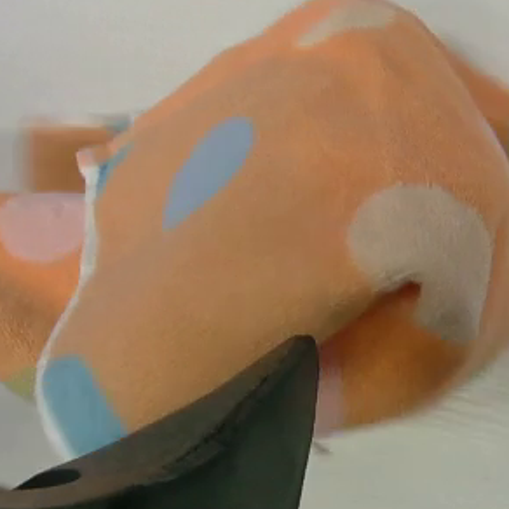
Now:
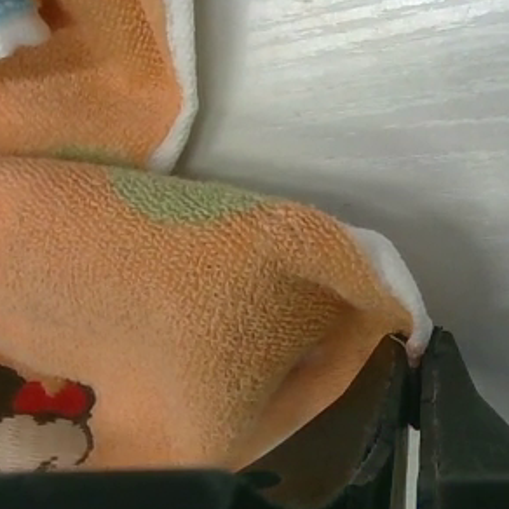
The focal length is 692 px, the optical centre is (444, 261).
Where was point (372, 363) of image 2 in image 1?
on the gripper
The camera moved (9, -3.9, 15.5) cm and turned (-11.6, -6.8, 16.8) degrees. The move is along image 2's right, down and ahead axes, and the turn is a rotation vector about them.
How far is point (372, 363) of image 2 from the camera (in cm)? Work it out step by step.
Match in image 1: it moves with the camera, so can't triangulate
Depth ≈ 12.2 cm
